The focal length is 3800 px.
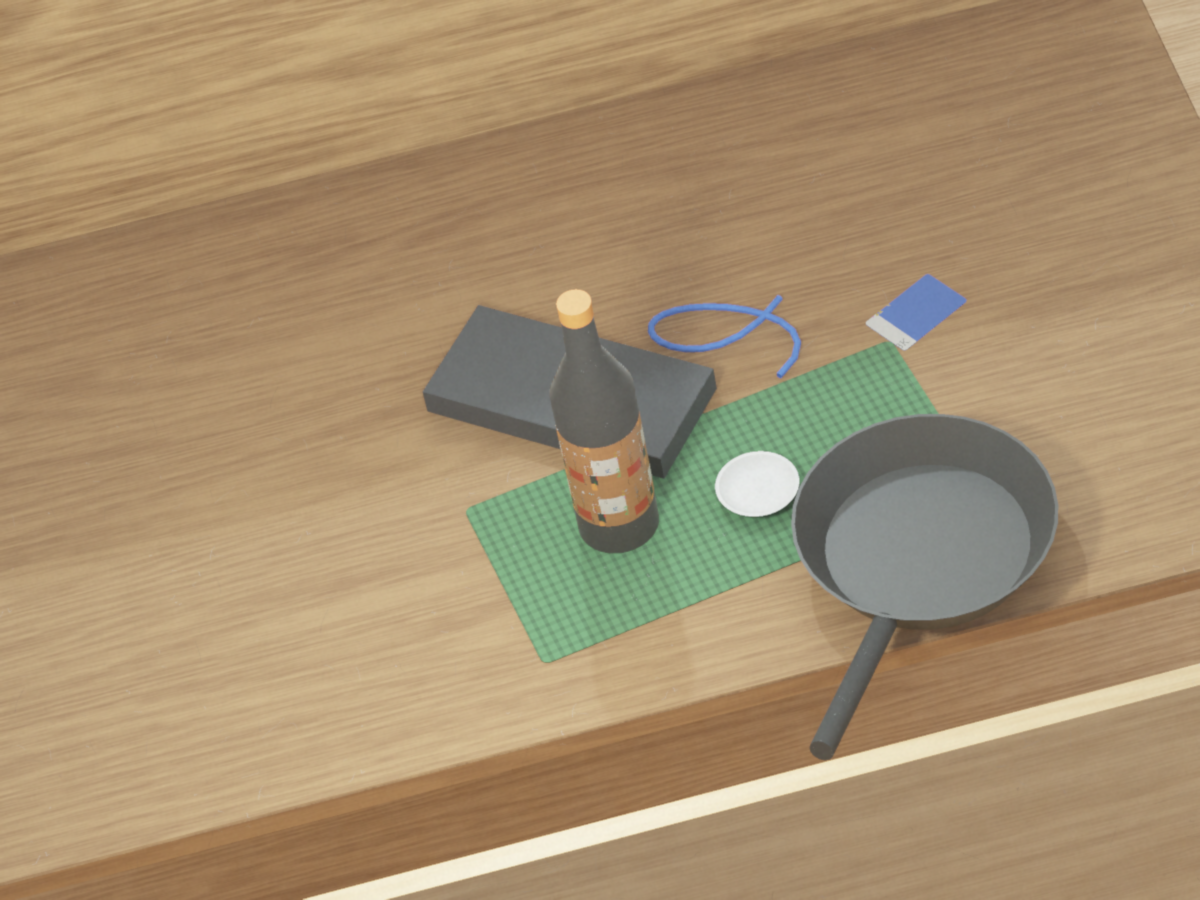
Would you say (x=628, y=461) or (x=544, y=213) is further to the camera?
(x=544, y=213)

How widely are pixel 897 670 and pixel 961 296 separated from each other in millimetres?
612

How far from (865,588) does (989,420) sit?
22.8 centimetres

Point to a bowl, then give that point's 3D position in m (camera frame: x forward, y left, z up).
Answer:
(757, 483), at (3.520, -0.146, -0.031)

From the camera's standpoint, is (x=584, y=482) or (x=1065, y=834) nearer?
(x=1065, y=834)

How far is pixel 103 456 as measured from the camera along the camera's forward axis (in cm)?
365.8

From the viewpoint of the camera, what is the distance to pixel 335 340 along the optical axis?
146.32 inches

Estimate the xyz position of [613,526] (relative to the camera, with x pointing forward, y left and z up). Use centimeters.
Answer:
(346.3, -1.2, -7.0)

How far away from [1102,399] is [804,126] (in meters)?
0.477

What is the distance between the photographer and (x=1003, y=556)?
11.239 ft

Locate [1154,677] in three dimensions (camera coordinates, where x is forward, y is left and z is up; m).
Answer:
(3.047, -0.445, -0.182)

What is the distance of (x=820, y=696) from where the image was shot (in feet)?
13.477

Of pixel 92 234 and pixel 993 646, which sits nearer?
pixel 92 234

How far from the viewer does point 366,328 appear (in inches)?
146.51

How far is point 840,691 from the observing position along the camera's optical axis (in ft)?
10.759

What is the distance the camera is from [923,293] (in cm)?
365.2

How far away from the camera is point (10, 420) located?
12.155ft

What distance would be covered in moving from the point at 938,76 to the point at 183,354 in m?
0.811
